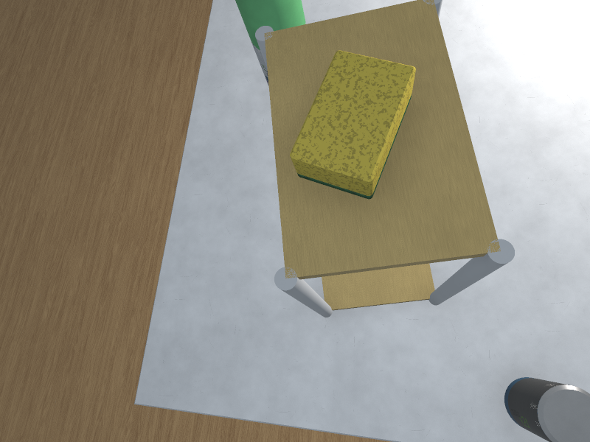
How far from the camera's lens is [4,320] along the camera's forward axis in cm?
160.5

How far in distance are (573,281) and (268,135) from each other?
537mm

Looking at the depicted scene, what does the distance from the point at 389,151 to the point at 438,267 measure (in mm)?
341

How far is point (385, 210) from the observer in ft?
1.053

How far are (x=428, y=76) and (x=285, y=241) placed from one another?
0.636ft

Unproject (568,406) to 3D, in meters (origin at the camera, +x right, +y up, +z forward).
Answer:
(0.293, -0.198, 0.422)

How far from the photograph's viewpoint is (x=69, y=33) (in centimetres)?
203.7

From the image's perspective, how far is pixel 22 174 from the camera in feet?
5.958

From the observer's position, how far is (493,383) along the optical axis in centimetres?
54.7

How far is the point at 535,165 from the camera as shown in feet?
2.054

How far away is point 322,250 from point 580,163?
526 mm

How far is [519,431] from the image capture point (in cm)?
52.5

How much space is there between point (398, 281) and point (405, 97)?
35.4 centimetres

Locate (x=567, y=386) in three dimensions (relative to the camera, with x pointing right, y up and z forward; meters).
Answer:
(0.296, -0.180, 0.430)

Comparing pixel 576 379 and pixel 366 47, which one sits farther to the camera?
pixel 576 379

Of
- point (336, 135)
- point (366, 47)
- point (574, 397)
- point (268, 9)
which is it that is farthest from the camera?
point (268, 9)

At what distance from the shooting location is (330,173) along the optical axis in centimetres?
30.6

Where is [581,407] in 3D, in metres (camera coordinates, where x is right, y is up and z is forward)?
(0.304, -0.198, 0.420)

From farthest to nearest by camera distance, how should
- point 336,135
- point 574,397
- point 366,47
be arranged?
point 574,397 > point 366,47 > point 336,135

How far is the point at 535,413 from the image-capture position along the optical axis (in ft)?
1.429

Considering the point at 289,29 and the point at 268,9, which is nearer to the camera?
the point at 289,29

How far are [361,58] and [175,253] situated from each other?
49.2 centimetres

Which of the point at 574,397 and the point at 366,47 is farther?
the point at 574,397
